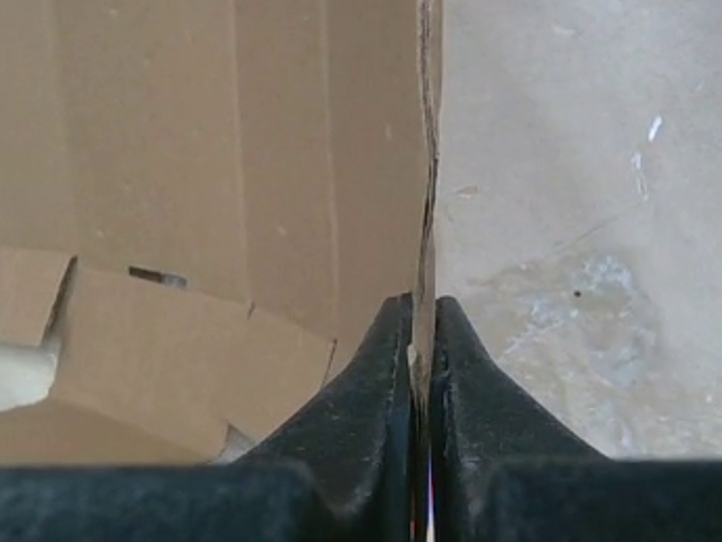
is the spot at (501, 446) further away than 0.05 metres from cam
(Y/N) Y
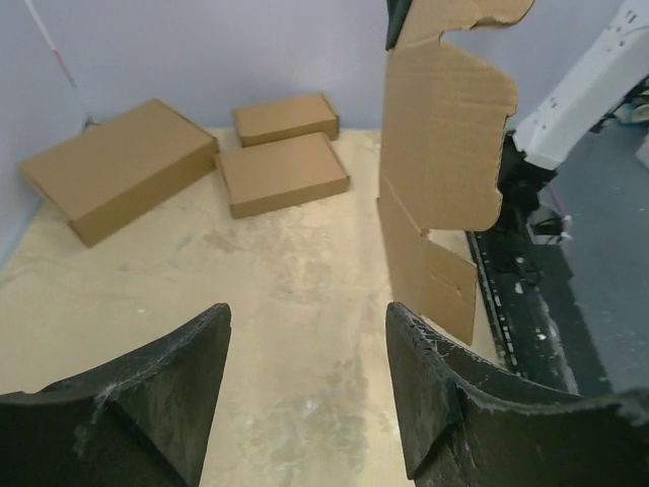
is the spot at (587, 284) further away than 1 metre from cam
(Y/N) N
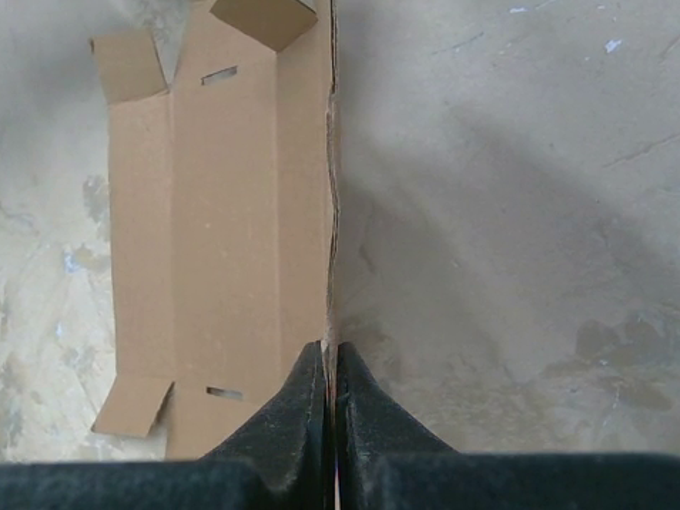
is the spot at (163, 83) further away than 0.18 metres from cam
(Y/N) Y
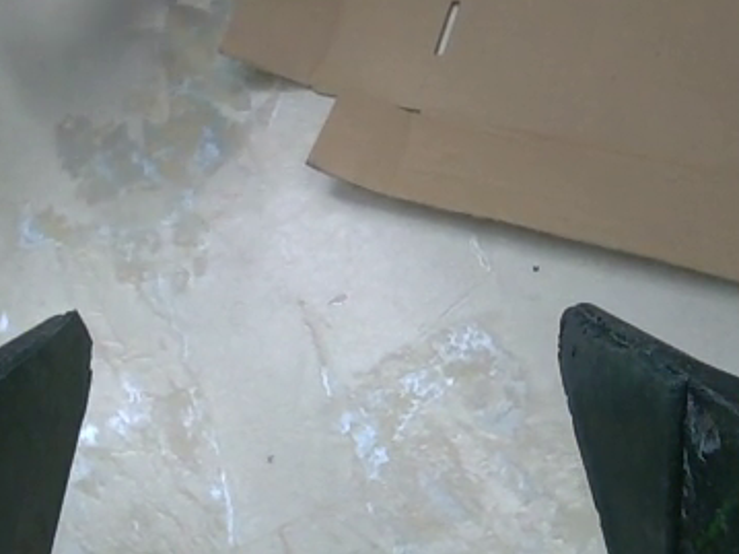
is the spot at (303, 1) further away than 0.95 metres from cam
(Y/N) N
